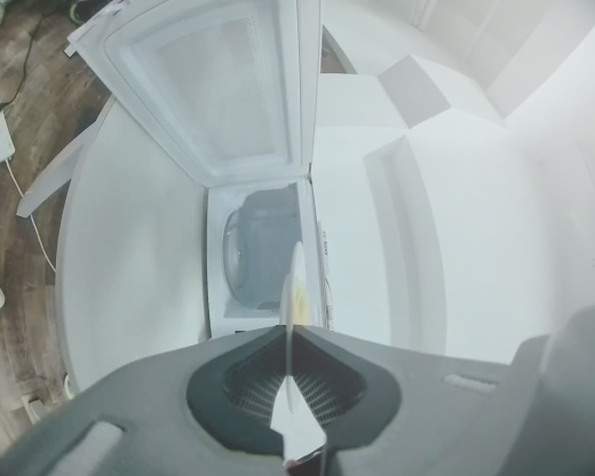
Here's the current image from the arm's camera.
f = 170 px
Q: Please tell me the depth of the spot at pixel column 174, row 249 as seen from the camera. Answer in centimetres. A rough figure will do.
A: 27 centimetres
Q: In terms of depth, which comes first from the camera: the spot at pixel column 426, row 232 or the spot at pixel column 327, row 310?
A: the spot at pixel column 327, row 310
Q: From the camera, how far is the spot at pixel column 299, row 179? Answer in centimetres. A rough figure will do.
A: 37 centimetres
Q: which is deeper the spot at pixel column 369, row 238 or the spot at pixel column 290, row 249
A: the spot at pixel column 369, row 238
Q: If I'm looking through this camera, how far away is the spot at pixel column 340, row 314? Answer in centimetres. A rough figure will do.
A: 65 centimetres
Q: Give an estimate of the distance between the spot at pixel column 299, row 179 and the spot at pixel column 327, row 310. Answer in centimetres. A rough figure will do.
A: 28 centimetres
